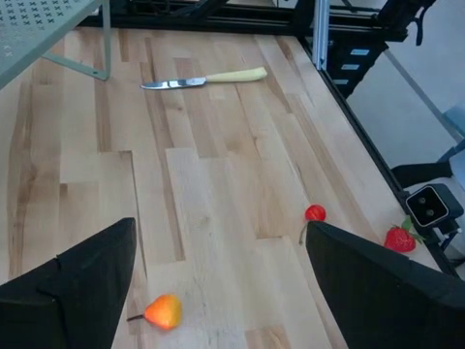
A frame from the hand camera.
The gripper-frame move from the fingertips to the perforated grey stand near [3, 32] is 19 cm left, 8 cm up and 22 cm forward.
